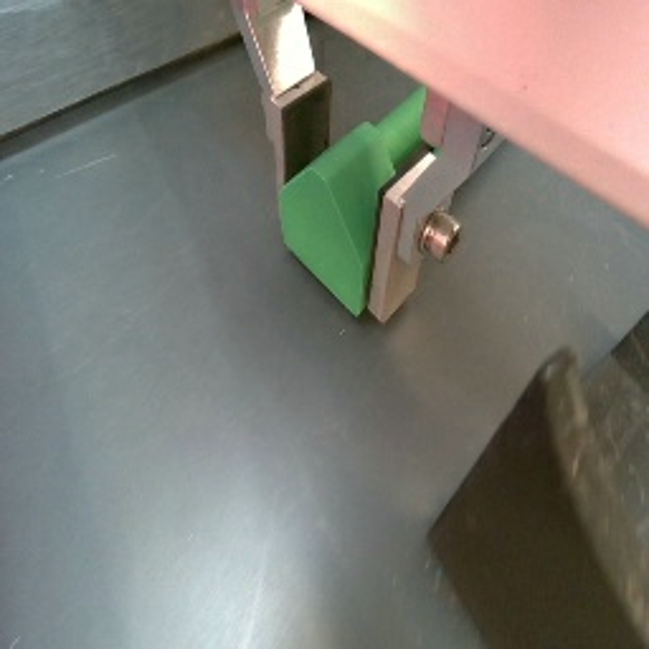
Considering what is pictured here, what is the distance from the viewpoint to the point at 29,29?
0.606ft

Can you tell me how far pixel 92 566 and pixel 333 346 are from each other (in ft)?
0.294

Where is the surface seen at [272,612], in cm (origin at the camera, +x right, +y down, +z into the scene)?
(-1.2, 5.8, 10.8)

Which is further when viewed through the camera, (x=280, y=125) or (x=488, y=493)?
(x=280, y=125)

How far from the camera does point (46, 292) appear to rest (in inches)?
6.17

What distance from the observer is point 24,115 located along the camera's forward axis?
18.8 centimetres

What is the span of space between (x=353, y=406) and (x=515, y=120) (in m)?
0.086

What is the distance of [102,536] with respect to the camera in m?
0.118

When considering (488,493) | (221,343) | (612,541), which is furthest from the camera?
(221,343)

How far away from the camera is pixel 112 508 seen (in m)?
0.121

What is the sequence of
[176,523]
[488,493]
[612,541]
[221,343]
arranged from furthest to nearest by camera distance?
[221,343] > [176,523] > [488,493] > [612,541]

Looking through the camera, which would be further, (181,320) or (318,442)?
(181,320)

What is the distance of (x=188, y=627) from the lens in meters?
0.107

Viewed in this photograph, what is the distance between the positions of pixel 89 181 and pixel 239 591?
15.4 cm

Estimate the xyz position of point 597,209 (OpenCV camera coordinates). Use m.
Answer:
(0.118, -0.037, 0.165)

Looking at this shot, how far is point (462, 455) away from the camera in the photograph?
4.89 inches

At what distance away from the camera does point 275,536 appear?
0.116m

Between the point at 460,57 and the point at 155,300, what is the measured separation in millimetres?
126

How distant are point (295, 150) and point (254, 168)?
52mm

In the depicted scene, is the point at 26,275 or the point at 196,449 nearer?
the point at 196,449

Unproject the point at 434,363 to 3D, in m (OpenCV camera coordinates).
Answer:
(0.041, 0.009, 0.138)

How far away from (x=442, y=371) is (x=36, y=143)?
209mm

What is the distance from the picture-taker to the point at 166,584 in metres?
0.112
